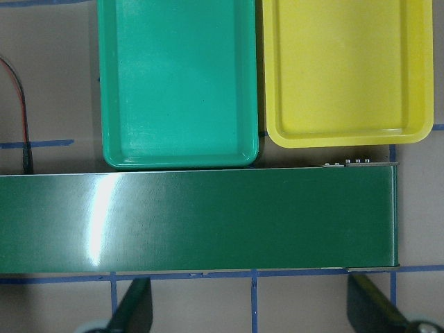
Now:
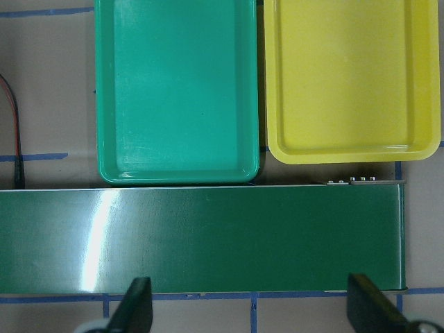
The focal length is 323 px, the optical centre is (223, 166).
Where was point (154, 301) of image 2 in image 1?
[159, 280]
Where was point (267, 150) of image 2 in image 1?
[266, 135]
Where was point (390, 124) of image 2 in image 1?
[385, 109]
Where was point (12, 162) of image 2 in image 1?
[21, 149]
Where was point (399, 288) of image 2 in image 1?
[392, 265]
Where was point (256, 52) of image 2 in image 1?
[255, 39]
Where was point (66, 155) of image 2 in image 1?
[73, 141]
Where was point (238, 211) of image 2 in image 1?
[239, 193]
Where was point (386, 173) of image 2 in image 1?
[381, 155]
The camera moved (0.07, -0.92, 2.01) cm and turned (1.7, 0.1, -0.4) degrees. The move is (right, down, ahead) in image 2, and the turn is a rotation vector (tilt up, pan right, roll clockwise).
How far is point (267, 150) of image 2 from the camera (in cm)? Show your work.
In image 1: (266, 135)
Lens distortion: small
Corrected for the turn = (266, 135) rotated by (-1.7, -0.1, 0.4) degrees = (266, 145)
Parallax in y = 145 - 150 = -5 px, too small to triangulate
Depth ≈ 52.2 cm
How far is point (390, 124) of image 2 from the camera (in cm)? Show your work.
In image 1: (385, 109)
Lens distortion: small
Corrected for the turn = (385, 109) rotated by (-1.7, -0.1, 0.4) degrees = (384, 120)
Parallax in x = 384 - 390 = -6 px, too small to triangulate
Depth ≈ 51.6 cm
